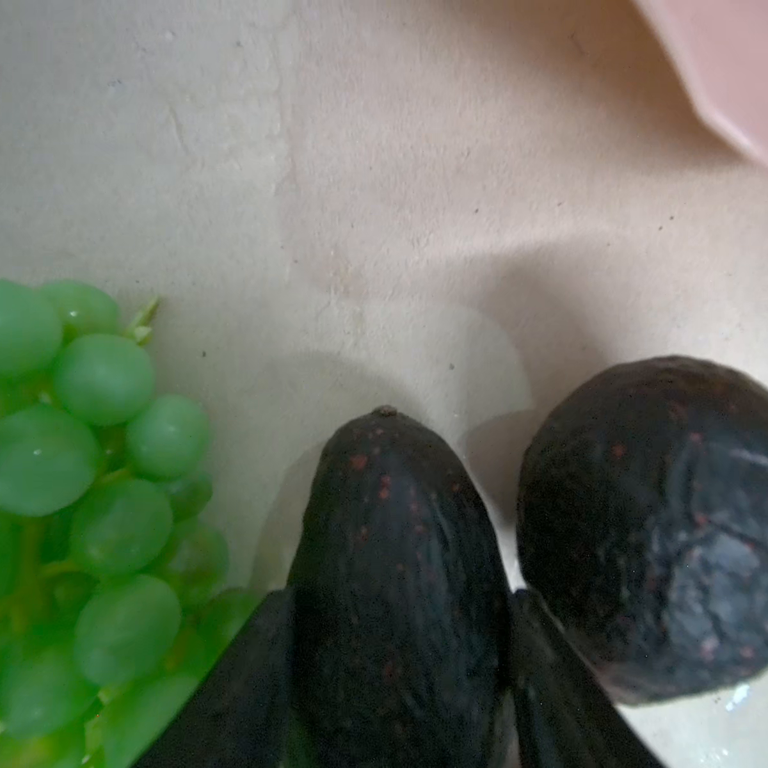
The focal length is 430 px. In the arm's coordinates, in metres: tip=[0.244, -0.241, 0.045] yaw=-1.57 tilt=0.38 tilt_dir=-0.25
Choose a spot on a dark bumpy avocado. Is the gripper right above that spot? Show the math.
Dark bumpy avocado: pixel (671, 510)
Going straight down, the gripper lands at: (395, 619)
Gap right in the picture: about 0.043 m
Gap up in the picture: about 0.031 m
Picture right, in the arm's axes = (cos(yaw), sin(yaw)) = (cos(-1.57), sin(-1.57)) = (0.001, -1.000)
Picture up, in the arm's axes = (-sin(yaw), cos(yaw)) = (1.000, 0.001)
Move = gap right * picture right + gap up * picture up = 0.043 * (0.001, -1.000) + 0.031 * (1.000, 0.001) = (0.031, -0.043) m
Goal = tip + move = (0.244, -0.241) + (0.031, -0.043) = (0.275, -0.284) m
Length of the move = sqrt(0.031^2 + (-0.043)^2) = 0.053 m
Lined up (within 0.02 m)? 0.053 >= 0.02, so no
